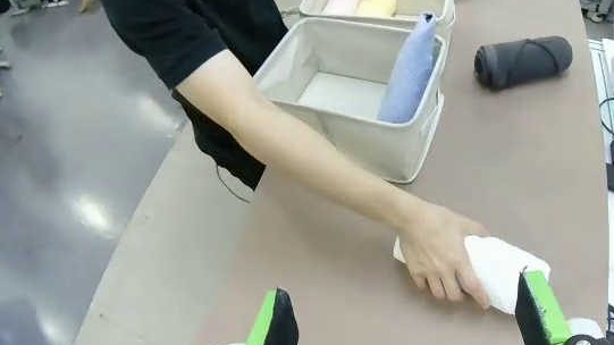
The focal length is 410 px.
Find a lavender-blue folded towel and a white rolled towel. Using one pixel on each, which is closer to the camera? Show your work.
Lavender-blue folded towel: pixel (409, 70), depth ≈ 62.7 cm
White rolled towel: pixel (504, 269), depth ≈ 50.1 cm
Comparison: 50.1 < 62.7
Answer: white rolled towel
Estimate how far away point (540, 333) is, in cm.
10.2
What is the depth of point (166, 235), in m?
1.667
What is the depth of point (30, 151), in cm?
215.9
